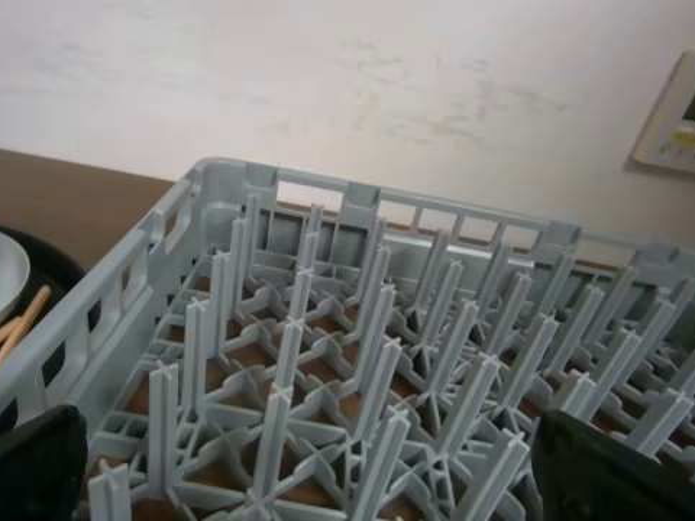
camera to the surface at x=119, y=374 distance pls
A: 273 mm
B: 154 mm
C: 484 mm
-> A
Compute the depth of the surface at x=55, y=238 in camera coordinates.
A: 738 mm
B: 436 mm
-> B
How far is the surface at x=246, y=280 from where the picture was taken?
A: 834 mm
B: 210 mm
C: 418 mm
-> C
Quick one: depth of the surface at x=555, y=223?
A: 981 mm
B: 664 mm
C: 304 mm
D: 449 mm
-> D
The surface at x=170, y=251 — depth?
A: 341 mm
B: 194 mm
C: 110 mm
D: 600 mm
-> A
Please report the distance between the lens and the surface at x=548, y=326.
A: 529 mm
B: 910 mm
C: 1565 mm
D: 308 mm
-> D
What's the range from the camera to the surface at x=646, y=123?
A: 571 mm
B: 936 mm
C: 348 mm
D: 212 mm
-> A
